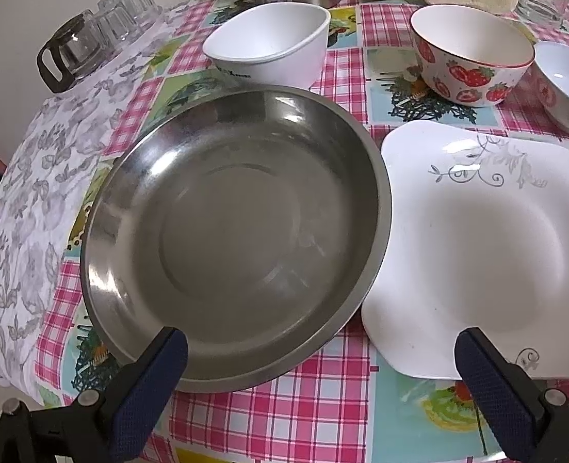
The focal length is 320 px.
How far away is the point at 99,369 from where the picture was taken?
198 mm

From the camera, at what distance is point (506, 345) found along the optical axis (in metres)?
0.142

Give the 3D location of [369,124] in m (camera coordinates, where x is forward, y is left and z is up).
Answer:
(0.245, -0.069, 0.090)

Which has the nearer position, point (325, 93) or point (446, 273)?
point (446, 273)

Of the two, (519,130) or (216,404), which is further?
(519,130)

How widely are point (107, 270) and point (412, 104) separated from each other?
0.291 m

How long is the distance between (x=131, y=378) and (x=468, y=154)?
0.760 feet

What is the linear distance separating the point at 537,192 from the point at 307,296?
184 mm

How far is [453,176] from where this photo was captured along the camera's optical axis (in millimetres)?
198

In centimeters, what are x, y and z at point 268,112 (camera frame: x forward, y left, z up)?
(25.3, 1.5, 10.0)

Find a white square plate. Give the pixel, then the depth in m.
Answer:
[486,246], 0.175 m

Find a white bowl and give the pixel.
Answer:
[269,40]

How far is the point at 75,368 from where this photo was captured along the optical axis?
20.3cm

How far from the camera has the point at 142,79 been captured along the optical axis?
1.233 feet

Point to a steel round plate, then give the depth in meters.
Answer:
(238, 236), 0.227 meters

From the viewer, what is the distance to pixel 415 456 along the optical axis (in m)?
0.132

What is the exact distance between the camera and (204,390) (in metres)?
0.151

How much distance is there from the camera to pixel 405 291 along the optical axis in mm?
166

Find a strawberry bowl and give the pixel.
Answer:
[470,50]

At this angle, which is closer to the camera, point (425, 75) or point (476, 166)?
point (476, 166)
